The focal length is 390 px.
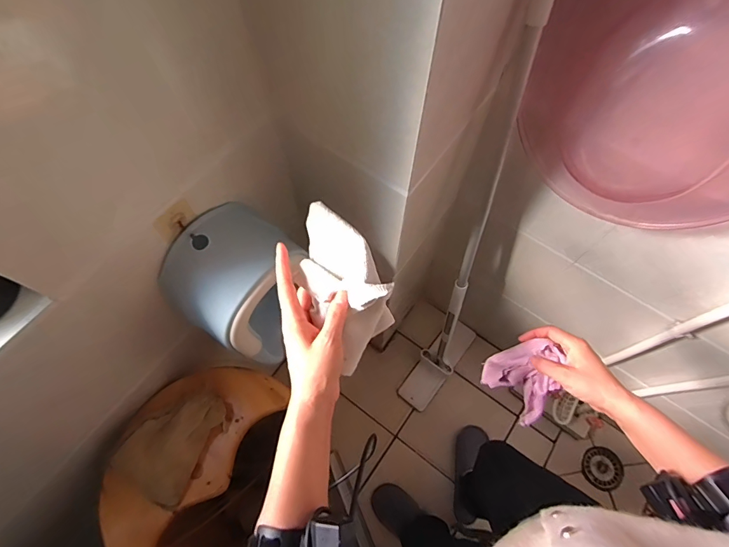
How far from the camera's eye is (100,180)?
531 millimetres

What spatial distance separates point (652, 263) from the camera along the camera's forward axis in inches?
28.65

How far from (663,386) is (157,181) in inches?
50.02

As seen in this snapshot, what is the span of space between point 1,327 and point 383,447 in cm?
117.5

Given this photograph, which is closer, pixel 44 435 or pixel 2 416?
pixel 2 416

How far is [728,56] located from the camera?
41.9cm

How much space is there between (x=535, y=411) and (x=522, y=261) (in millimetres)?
541

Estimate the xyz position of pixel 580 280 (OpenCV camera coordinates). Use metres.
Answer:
(0.510, 0.017, 0.919)

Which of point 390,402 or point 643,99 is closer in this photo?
point 643,99

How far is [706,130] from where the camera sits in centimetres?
49.8

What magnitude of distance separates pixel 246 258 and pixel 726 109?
2.210 ft

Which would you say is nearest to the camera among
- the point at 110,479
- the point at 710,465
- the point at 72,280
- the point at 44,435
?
the point at 710,465

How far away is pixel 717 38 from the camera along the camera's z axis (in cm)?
41.3

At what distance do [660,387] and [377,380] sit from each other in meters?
0.855

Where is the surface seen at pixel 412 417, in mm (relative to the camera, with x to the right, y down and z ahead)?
(176, 523, 1415)

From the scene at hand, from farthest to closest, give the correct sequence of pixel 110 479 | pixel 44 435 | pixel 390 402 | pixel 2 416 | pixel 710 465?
pixel 390 402
pixel 110 479
pixel 44 435
pixel 2 416
pixel 710 465

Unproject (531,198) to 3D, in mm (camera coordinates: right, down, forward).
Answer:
(341, -154, 796)

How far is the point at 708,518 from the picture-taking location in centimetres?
37.3

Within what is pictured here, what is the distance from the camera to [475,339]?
61.12 inches

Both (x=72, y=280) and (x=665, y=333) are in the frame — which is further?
(x=665, y=333)

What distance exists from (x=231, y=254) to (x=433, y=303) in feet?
3.537

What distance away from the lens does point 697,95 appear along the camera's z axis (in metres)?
0.477

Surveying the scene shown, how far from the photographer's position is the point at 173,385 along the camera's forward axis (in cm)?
83.4
